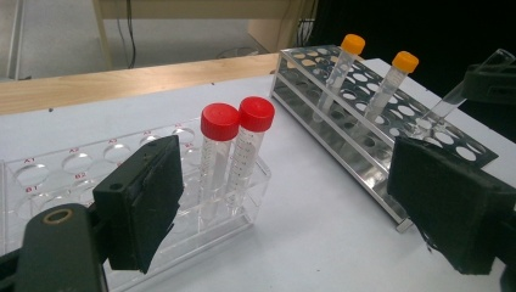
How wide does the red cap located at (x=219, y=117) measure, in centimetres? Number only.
2

